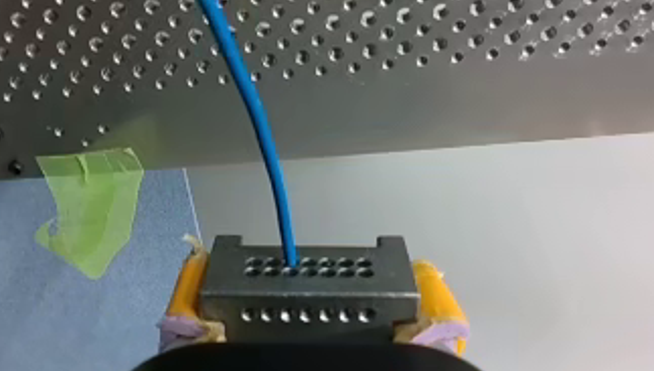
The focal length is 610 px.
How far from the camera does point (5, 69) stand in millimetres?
370

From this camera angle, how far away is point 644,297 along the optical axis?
609 millimetres

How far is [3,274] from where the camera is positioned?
1.760 ft

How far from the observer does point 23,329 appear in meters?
0.564

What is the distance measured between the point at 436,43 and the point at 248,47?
112 millimetres

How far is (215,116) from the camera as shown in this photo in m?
0.394

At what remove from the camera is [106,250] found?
15.92 inches

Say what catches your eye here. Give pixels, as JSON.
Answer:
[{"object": "connector", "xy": [276, 313]}]

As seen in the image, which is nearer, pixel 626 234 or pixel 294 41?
pixel 294 41

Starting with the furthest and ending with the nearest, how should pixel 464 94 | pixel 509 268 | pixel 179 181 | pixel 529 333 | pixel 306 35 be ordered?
1. pixel 529 333
2. pixel 509 268
3. pixel 179 181
4. pixel 464 94
5. pixel 306 35

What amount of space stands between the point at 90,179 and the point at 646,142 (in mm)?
399

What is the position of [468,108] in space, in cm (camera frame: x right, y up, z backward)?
(8.9, 4.9, -38.9)

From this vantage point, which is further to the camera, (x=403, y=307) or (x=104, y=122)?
(x=104, y=122)

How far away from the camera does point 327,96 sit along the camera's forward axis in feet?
1.257

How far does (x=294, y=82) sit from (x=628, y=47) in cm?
19.5

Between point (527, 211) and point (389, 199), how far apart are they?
11.1cm

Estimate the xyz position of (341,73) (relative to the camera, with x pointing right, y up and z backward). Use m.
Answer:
(0.009, 0.068, -0.373)

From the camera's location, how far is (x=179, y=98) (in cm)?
38.5
